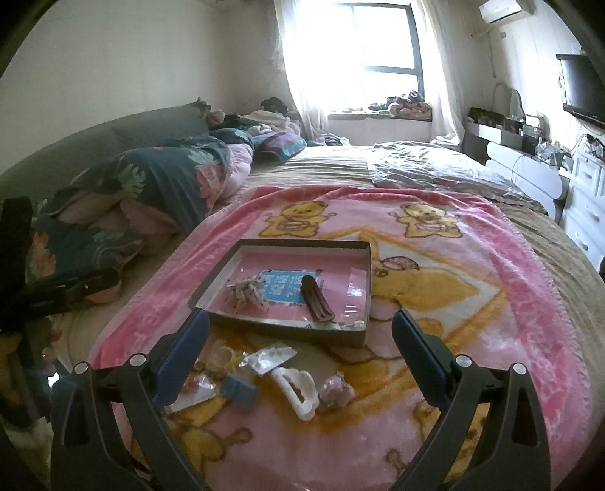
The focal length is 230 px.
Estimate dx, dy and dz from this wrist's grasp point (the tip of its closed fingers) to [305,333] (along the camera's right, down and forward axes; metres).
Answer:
(0.006, 0.083, 0.179)

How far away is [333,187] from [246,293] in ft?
1.779

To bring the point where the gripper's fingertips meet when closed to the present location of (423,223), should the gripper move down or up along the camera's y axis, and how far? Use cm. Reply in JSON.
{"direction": "up", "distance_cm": 10.3}

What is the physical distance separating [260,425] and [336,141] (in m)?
2.596

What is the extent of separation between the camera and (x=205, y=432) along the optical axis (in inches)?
7.97

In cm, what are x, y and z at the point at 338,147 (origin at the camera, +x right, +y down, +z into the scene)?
(28.6, -75.2, 160.3)

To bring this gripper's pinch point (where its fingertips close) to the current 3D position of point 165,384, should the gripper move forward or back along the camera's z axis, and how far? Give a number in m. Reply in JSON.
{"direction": "back", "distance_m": 0.064}

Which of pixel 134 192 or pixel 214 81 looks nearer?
pixel 134 192

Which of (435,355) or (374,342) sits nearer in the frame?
(435,355)

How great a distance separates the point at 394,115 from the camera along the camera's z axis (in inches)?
90.65

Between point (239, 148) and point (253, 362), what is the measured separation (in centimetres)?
107.8

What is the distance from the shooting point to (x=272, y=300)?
1.336 feet

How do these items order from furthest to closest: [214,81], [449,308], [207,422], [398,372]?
[214,81], [449,308], [398,372], [207,422]

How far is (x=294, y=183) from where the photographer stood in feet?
3.198

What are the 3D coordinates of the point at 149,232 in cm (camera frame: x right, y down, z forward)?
(-46.6, -4.9, 60.7)

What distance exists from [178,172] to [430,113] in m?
2.862

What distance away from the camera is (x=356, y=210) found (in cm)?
66.4

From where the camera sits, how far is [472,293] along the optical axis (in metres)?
0.337

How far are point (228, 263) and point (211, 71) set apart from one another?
8.835 ft

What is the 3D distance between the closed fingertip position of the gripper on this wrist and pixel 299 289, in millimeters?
294

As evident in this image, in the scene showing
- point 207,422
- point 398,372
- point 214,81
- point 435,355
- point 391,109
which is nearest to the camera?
point 435,355

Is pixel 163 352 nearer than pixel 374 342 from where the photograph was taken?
Yes

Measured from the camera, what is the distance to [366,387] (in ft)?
0.810

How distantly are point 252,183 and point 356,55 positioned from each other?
2.847 meters

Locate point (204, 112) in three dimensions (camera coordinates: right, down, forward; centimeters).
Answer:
(-90.5, -128.6, 179.5)

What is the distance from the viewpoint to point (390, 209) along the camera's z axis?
65.0 centimetres

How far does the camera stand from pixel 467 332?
27.6 centimetres
